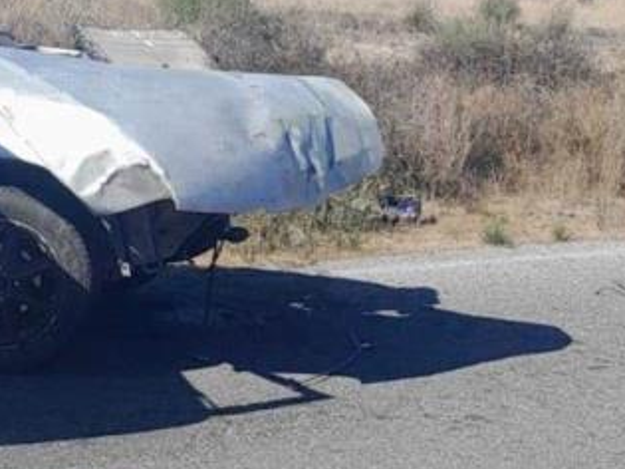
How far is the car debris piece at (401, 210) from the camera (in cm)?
979.7
